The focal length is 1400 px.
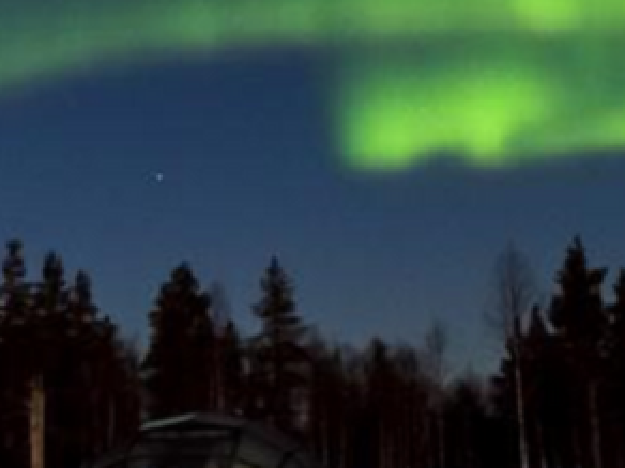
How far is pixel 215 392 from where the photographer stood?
77.6 metres

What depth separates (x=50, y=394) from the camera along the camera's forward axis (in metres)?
72.9

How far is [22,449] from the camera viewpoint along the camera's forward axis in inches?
2761

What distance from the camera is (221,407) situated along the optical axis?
78319 millimetres

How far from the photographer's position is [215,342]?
79.0 m
